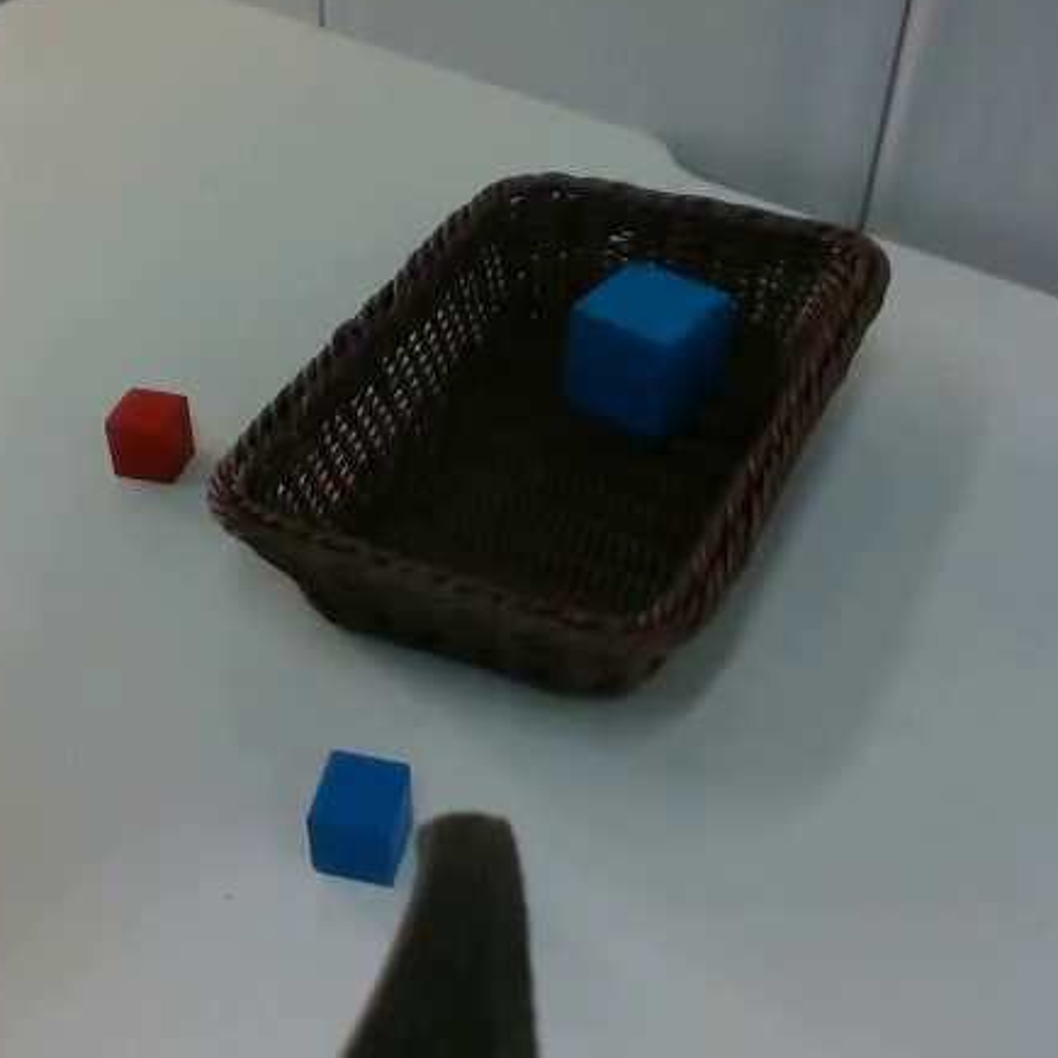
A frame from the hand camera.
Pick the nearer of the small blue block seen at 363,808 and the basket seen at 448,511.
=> The small blue block, by the look of it.
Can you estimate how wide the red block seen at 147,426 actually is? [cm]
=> roughly 3.7 centimeters
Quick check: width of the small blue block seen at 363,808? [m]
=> Just about 0.033 meters.
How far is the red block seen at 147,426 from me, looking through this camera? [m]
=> Roughly 0.640 meters.
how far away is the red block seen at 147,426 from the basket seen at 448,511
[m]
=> Close to 0.137 meters.
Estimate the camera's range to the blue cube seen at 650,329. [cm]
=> The depth is 61.0 centimeters.
